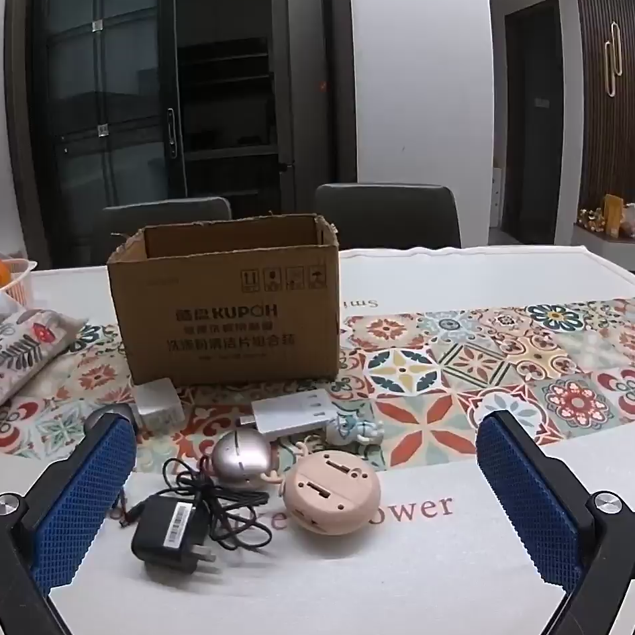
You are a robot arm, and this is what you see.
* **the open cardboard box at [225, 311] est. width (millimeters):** 229
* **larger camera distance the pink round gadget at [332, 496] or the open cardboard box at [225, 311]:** open cardboard box
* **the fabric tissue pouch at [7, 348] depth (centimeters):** 42
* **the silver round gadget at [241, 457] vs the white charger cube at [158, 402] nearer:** silver round gadget
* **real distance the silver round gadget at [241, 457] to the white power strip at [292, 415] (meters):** 0.08
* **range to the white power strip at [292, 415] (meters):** 0.37
